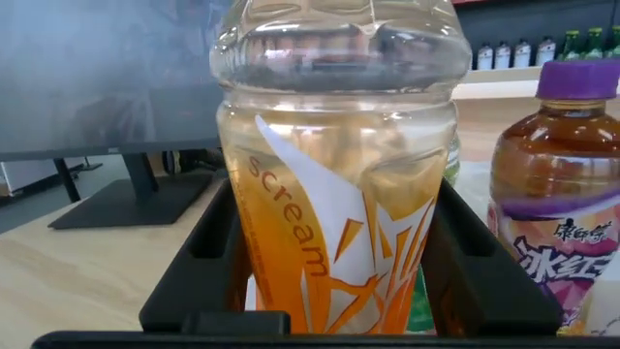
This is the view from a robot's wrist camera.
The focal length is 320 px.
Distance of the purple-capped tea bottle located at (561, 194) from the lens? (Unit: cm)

About 15.2 cm.

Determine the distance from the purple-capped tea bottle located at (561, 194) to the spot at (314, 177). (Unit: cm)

About 14.5 cm.

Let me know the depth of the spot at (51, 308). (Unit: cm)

About 36.4 cm.

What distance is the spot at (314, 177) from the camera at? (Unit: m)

About 0.070 m.

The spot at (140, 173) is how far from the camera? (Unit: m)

About 0.585 m.

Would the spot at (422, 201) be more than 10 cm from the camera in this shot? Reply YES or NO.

NO.

